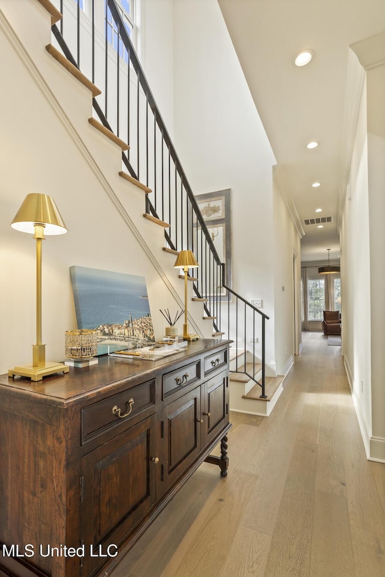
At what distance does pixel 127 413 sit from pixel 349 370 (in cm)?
444

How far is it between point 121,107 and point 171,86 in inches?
68.0

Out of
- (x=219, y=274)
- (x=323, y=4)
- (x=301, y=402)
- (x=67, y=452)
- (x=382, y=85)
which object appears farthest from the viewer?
(x=219, y=274)

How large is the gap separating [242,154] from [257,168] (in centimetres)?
35

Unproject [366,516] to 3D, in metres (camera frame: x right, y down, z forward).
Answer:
(1.00, 1.31, 1.73)

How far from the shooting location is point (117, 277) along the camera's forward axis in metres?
1.78

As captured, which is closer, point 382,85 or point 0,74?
point 0,74

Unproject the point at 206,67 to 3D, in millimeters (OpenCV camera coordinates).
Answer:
(221, -3627, 4941)

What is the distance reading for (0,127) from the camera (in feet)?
4.01

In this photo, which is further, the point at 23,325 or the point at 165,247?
the point at 165,247

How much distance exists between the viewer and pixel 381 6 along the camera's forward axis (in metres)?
1.91

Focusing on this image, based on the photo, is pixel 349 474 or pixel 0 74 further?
pixel 349 474

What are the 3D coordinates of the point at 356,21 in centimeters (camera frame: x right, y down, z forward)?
(110, -179, 202)

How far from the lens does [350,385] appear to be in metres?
4.29

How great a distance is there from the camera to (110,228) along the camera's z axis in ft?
5.89

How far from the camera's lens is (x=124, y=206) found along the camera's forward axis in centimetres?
190

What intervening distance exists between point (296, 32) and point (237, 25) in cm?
41

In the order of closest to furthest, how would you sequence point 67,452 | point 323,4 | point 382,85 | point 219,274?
point 67,452 < point 323,4 < point 382,85 < point 219,274

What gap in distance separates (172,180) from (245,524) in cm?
455

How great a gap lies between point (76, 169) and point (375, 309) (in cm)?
234

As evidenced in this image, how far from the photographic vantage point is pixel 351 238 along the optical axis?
422 centimetres

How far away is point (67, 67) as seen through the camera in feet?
5.00

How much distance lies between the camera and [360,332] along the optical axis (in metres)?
3.22
